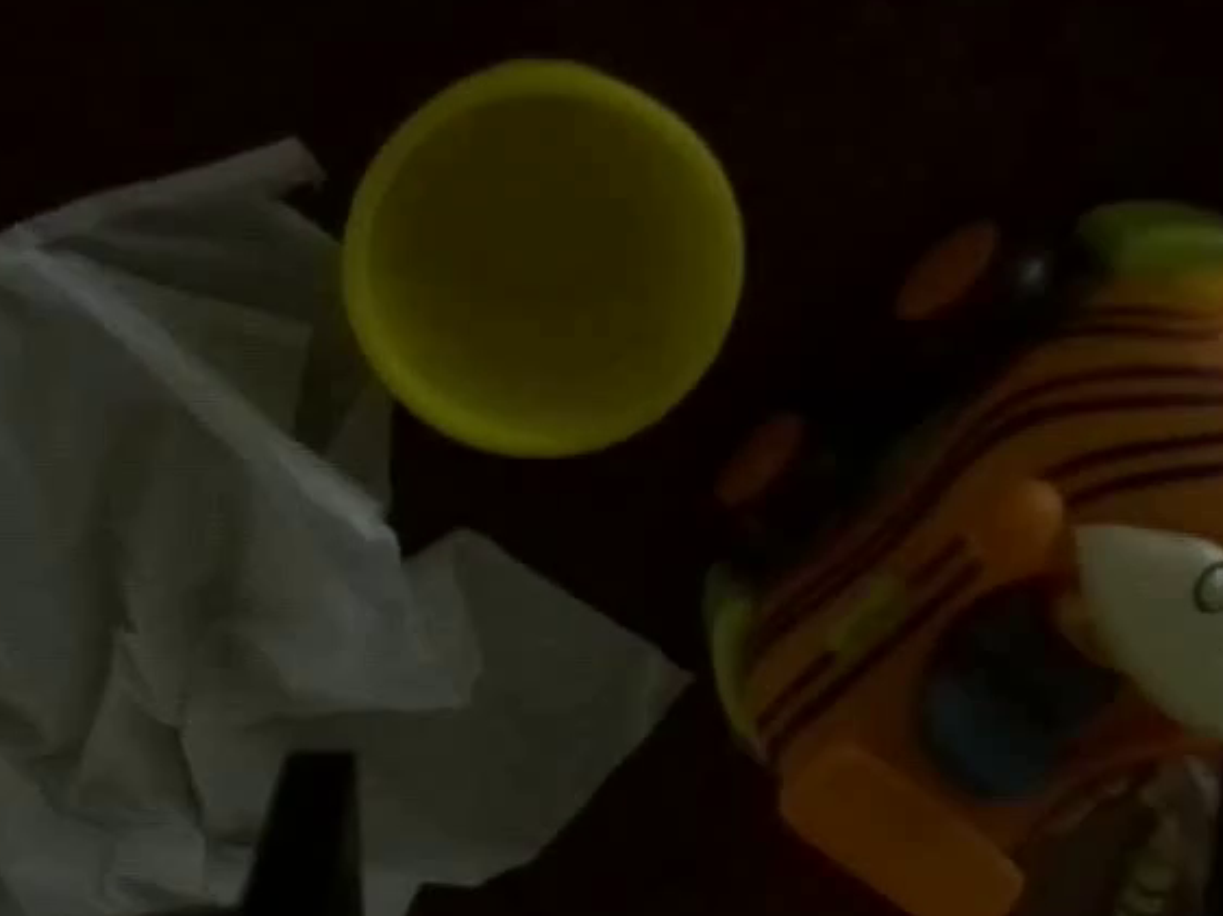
Quick check: width of the yellow cup in centimetres?

6 cm.

depth of the car toy
Measure in centimetres.

23 cm.

Could you work out the distance between the car toy @ x=1141, y=431 and the yellow cup @ x=542, y=260 in centimetres?

10 cm.

